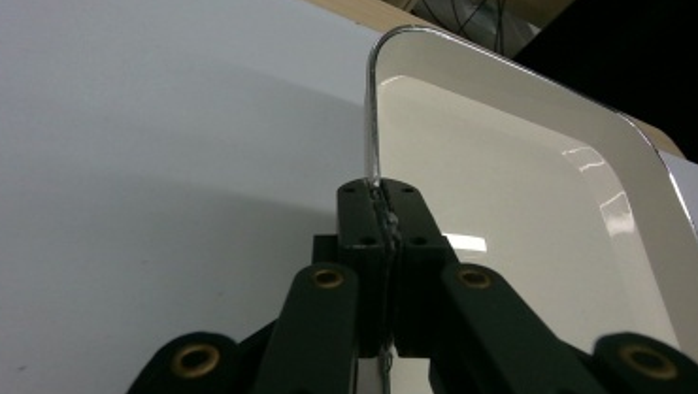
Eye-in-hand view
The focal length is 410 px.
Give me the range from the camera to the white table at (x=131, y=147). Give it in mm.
180 millimetres.
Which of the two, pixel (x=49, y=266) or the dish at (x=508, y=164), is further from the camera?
The dish at (x=508, y=164).
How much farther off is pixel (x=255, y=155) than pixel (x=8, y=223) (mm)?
71 millimetres.
